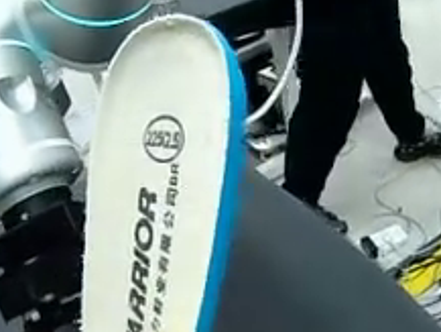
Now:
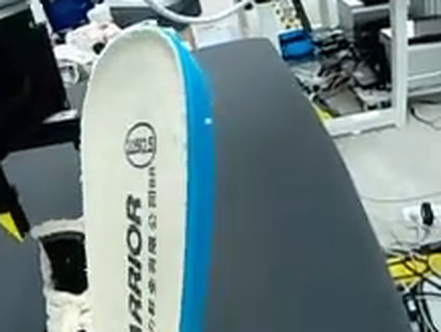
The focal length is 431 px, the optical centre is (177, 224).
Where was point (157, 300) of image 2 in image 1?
moved
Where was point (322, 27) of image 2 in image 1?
hidden
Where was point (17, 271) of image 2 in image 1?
out of view
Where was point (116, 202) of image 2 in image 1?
moved
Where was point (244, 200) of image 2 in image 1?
out of view
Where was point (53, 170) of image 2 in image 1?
out of view
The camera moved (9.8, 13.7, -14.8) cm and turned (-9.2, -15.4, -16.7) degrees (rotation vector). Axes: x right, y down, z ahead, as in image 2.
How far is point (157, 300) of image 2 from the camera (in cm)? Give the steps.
Match in image 1: it moved, so can't triangulate
Depth ≈ 11.5 cm
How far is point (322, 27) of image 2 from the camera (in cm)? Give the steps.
Match in image 1: hidden, so can't triangulate
Depth ≈ 218.3 cm
